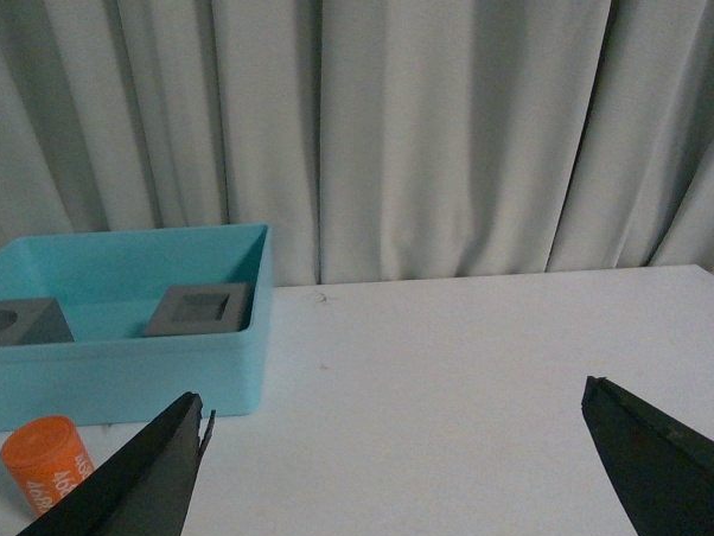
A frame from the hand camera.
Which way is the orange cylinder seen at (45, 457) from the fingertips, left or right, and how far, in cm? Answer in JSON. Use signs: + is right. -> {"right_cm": -20.3}
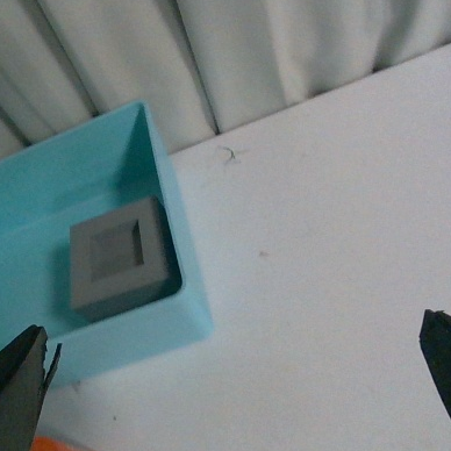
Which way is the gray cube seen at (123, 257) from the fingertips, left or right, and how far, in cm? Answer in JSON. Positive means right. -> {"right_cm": -5.6}
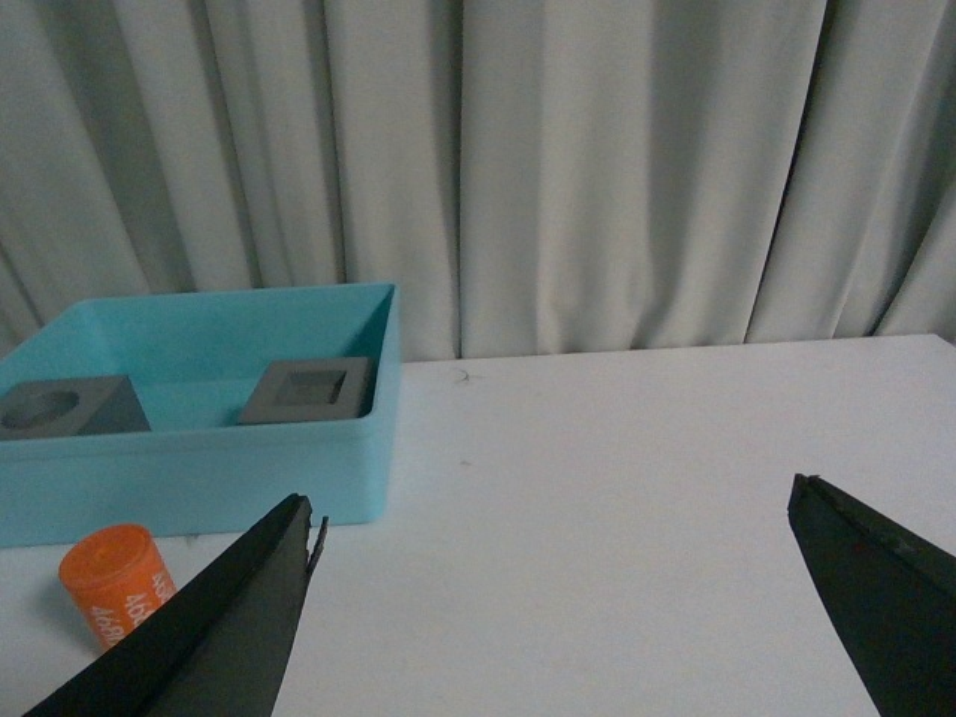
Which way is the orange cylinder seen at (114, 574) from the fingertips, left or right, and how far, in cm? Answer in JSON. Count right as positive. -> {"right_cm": -20.3}
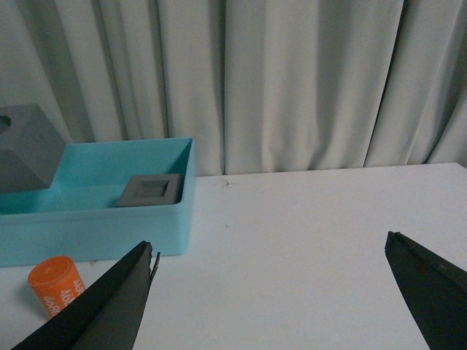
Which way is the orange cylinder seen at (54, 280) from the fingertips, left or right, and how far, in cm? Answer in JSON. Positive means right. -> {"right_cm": -20.5}
